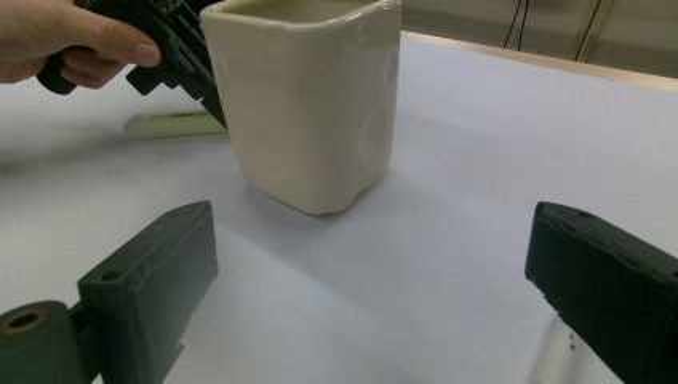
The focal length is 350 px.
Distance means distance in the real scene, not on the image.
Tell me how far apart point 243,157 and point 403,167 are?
0.355ft

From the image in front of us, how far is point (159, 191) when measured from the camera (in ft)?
0.763

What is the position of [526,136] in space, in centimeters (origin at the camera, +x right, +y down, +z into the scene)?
(14.6, -4.2, 26.8)

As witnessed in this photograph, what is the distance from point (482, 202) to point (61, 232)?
0.253m

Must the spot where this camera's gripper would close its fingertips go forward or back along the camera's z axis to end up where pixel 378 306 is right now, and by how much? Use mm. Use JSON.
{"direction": "forward", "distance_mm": 48}

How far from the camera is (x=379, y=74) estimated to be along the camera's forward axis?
0.175 meters

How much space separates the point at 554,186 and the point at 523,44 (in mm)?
1320

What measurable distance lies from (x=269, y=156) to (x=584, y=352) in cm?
16.7

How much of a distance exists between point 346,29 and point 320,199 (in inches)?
3.38

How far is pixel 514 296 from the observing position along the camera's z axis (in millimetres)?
161

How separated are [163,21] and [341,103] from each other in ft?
0.553

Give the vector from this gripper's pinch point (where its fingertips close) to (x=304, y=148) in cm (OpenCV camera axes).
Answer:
(-2.5, -2.8, 5.6)

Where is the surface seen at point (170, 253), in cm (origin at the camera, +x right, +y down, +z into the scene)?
(-3.4, 1.2, 6.9)

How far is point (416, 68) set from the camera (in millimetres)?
382

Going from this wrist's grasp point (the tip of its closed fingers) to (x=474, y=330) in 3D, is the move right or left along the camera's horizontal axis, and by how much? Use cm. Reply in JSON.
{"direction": "right", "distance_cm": 5.0}

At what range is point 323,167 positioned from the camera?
17.6cm

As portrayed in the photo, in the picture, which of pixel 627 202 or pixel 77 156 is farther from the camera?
pixel 77 156

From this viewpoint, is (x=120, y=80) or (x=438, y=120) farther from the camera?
(x=120, y=80)

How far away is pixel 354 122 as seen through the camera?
0.173m

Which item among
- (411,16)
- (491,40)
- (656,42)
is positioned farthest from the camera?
(411,16)

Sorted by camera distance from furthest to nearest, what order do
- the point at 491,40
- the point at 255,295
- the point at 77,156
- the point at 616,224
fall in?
the point at 491,40 → the point at 77,156 → the point at 616,224 → the point at 255,295

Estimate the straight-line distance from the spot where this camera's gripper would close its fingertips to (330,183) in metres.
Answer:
0.073

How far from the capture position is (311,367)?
0.140m

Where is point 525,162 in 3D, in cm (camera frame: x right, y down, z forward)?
(13.1, -2.0, 24.2)

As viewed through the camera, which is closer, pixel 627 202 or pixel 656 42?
pixel 627 202

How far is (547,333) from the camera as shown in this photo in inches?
5.82

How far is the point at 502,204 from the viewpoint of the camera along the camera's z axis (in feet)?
0.690
